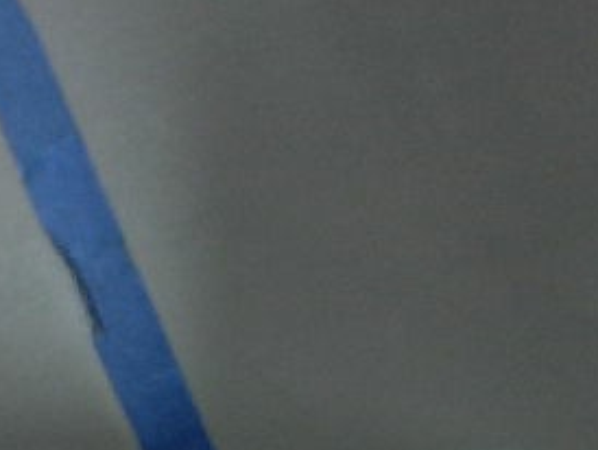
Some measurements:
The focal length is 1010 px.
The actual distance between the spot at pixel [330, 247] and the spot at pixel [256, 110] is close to 2 centimeters.
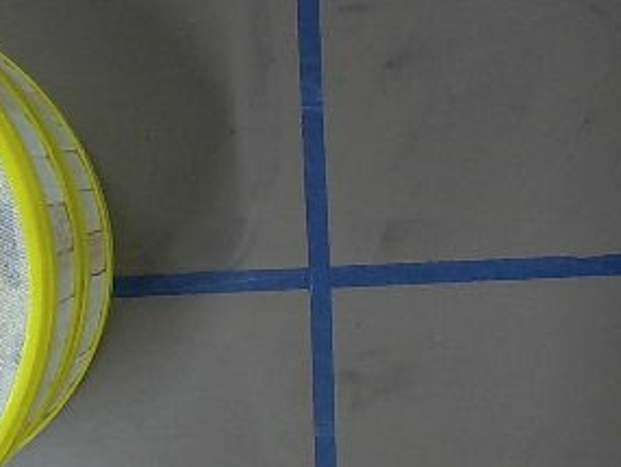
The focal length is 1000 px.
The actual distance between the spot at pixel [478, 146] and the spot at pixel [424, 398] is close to 12 centimeters.
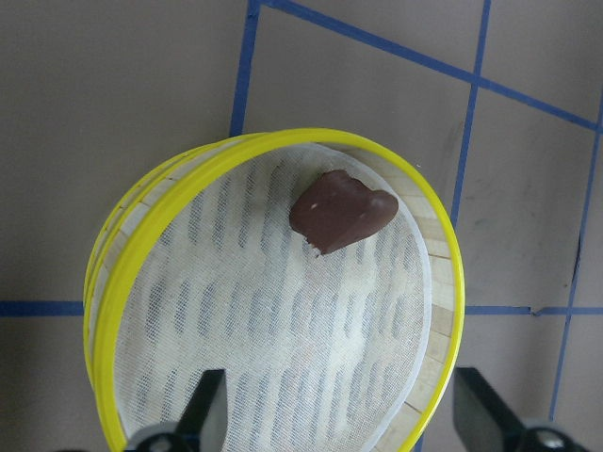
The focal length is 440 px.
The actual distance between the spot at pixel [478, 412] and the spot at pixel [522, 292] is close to 45 centimeters.
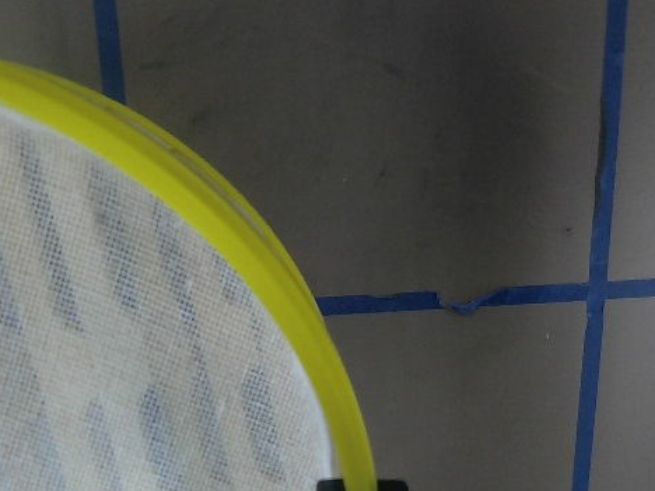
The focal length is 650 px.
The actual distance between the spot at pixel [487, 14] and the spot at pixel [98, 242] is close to 23 centimeters.
